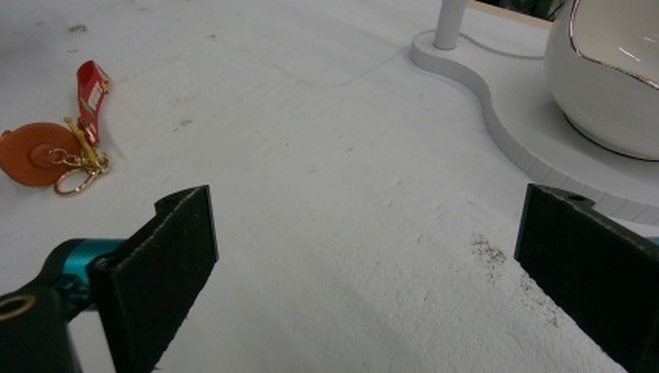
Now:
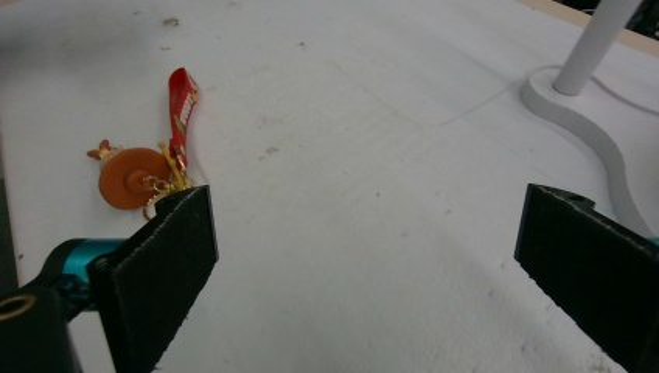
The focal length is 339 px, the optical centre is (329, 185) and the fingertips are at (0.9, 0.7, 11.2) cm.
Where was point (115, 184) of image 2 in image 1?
[18, 159]
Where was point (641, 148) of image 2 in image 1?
[503, 81]
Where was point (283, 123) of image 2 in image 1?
[196, 100]
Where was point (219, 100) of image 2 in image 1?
[132, 88]
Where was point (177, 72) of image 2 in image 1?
[86, 64]
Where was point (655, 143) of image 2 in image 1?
[512, 77]
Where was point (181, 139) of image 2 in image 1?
[91, 119]
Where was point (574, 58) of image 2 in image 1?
[442, 20]
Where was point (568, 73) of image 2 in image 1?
[441, 33]
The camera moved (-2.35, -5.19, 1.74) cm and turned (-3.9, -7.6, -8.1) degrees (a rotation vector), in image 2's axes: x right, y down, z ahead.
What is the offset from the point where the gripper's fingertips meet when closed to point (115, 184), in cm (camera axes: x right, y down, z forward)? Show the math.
Same point in image 1: (18, 159)
Lens distortion: small
With the camera's turn undone = (18, 159) rotated by (3.9, 7.6, 8.1) degrees = (97, 103)
Shift in y = 103 − 184 = -81 px
Pixels from centre = 103 − 185 = -82 px
Depth = (focal length × move down − pixels from centre × move ahead) / shift = (339 × (-5.19) − (-82) × 1.74) / (-81) = (-1759.41 − (-142.68)) / (-81) = -1616.73 / (-81) = 20.0 cm
Right of the camera = (x − centre x) × depth / focal length = (115 − 329) × 20.0 / 339 = -12.6 cm
Down from the camera = (y − centre y) × depth / focal length = (184 − 185) × 20.0 / 339 = -0.1 cm
From the fingertips = (right, down, depth) − fingertips = (-12.6, -0.1, 20.0) − (0.9, 0.7, 11.2) = (-13.5, -0.8, 8.8) cm
Between the fingers? no
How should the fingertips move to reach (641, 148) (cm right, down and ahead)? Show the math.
Same point in image 1: (503, 81)
Lens distortion: small
With the camera's turn undone = (503, 81) rotated by (3.9, 7.6, 8.1) degrees = (586, 77)
Shift in y = 77 − 148 = -71 px
Pixels from centre = 77 − 185 = -108 px
Depth = (focal length × move down − pixels from centre × move ahead) / shift = (339 × (-5.19) − (-108) × 1.74) / (-71) = (-1759.41 − (-187.92)) / (-71) = -1571.49 / (-71) = 22.1 cm
Right of the camera ≈ 20.5 cm
Down from the camera ≈ -2.5 cm
From the fingertips = (right, down, depth) − fingertips = (20.5, -2.5, 22.1) − (0.9, 0.7, 11.2) = (19.6, -3.2, 10.9) cm
Between the fingers? no
